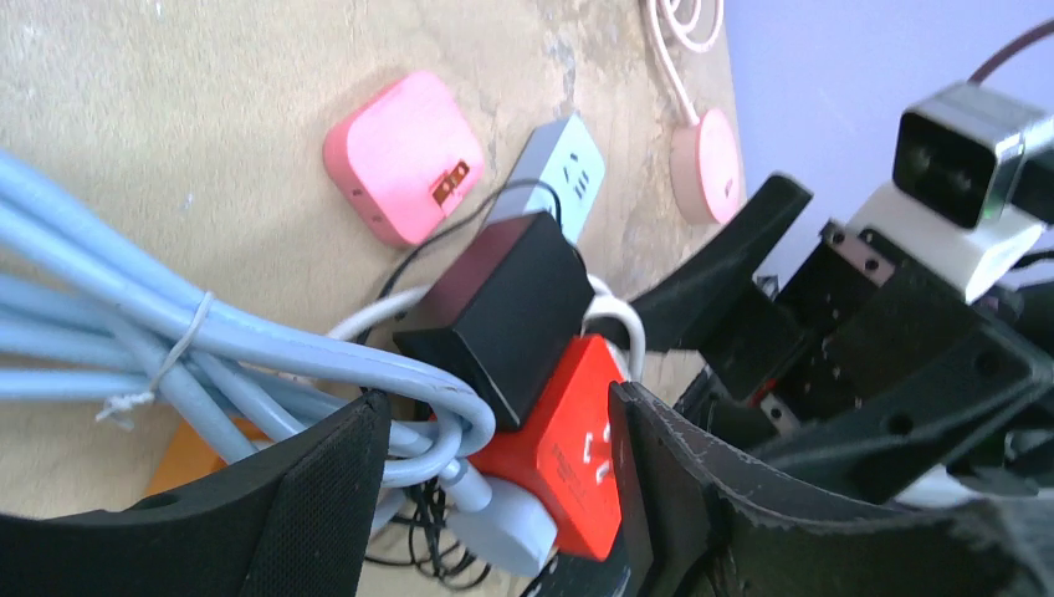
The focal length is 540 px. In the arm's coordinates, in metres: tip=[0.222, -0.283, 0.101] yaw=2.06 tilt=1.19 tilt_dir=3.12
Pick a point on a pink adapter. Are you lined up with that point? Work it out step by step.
Pink adapter: at (400, 149)
Going straight down, the gripper lands at: (487, 389)
Offset right in the image ≈ 0.014 m (measured parallel to the ground, though from here the point appears left of the landing spot)
Offset up in the image ≈ 0.091 m
Image right, in the arm's axes = (cos(yaw), sin(yaw)) = (cos(2.06), sin(2.06)) = (-0.470, 0.883)
Image up, in the arm's axes = (-sin(yaw), cos(yaw)) = (-0.883, -0.470)
Move = offset right * image right + offset up * image up = 0.014 * (-0.470, 0.883) + 0.091 * (-0.883, -0.470) = (-0.087, -0.030) m
New position = tip + move = (0.222, -0.283) + (-0.087, -0.030) = (0.135, -0.313) m
Length of the move = sqrt((-0.087)^2 + (-0.030)^2) = 0.092 m
Lined up (within 0.02 m)? 0.092 >= 0.02, so no
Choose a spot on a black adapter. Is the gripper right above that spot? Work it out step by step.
Black adapter: at (492, 323)
Going straight down, the gripper lands at: (487, 389)
Offset right in the image ≈ 0.010 m
Offset up in the image ≈ 0.019 m
Image right, in the arm's axes = (cos(yaw), sin(yaw)) = (cos(2.06), sin(2.06)) = (-0.470, 0.883)
Image up, in the arm's axes = (-sin(yaw), cos(yaw)) = (-0.883, -0.470)
Move = offset right * image right + offset up * image up = 0.010 * (-0.470, 0.883) + 0.019 * (-0.883, -0.470) = (-0.021, 0.000) m
New position = tip + move = (0.222, -0.283) + (-0.021, 0.000) = (0.201, -0.283) m
Length of the move = sqrt((-0.021)^2 + 0.000^2) = 0.021 m
Lined up (within 0.02 m)? 0.021 >= 0.02, so no
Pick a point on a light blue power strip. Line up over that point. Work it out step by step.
Light blue power strip: at (561, 161)
Going straight down, the gripper lands at: (487, 389)
Offset right in the image ≈ 0.110 m
Offset up in the image ≈ 0.113 m
Image right, in the arm's axes = (cos(yaw), sin(yaw)) = (cos(2.06), sin(2.06)) = (-0.470, 0.883)
Image up, in the arm's axes = (-sin(yaw), cos(yaw)) = (-0.883, -0.470)
Move = offset right * image right + offset up * image up = 0.110 * (-0.470, 0.883) + 0.113 * (-0.883, -0.470) = (-0.151, 0.044) m
New position = tip + move = (0.222, -0.283) + (-0.151, 0.044) = (0.071, -0.239) m
Length of the move = sqrt((-0.151)^2 + 0.044^2) = 0.157 m
Lined up before moving (within 0.02 m)? 0.157 >= 0.02, so no
